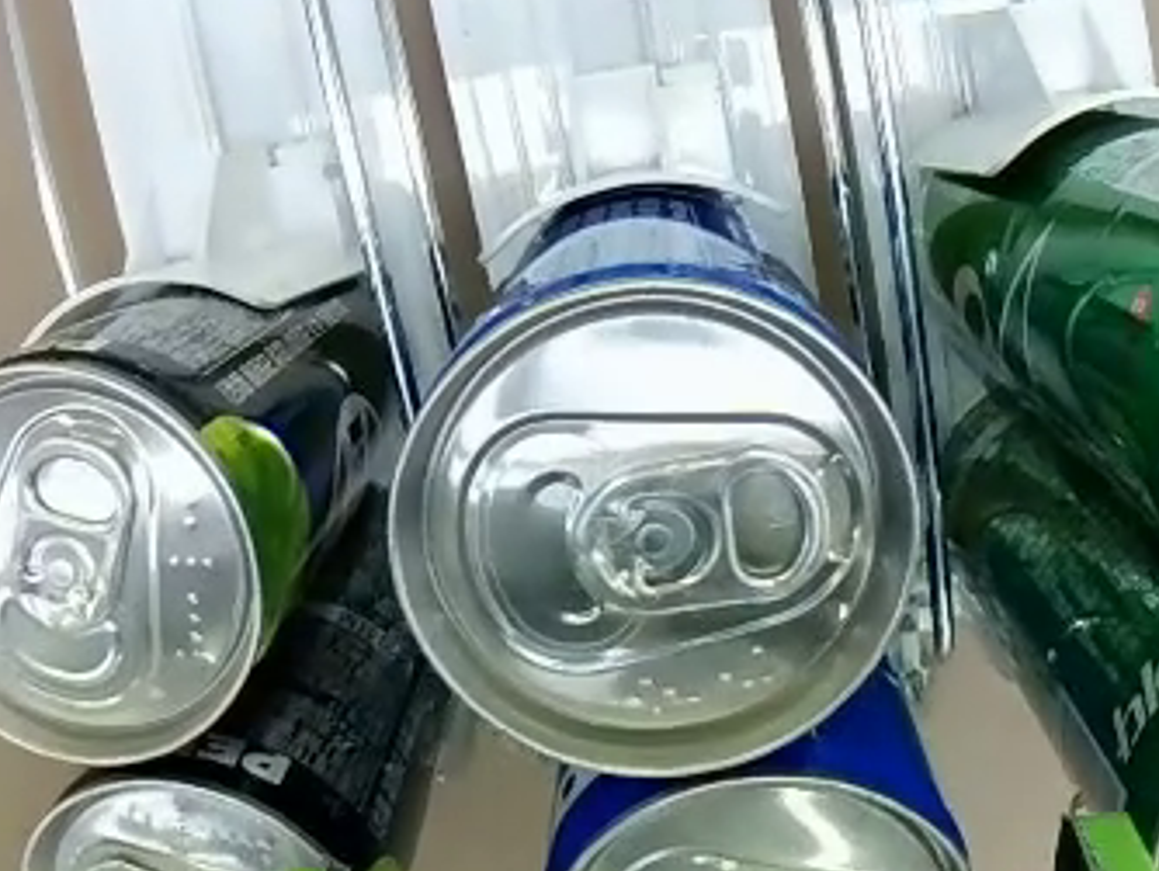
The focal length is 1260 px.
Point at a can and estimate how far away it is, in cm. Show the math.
Location: (654, 494)
Edge pixels: (428, 648), (845, 354)
Size in the image = sqrt((845 - 428)**2 + (648 - 354)**2) = 510 px
True size ~ 4.9 cm
Depth = focal length * true size / size in the image = 1260 * 4.9 / 510 = 12.1 cm
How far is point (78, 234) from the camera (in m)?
0.251
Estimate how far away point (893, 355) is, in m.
0.247
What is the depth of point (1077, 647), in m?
0.170
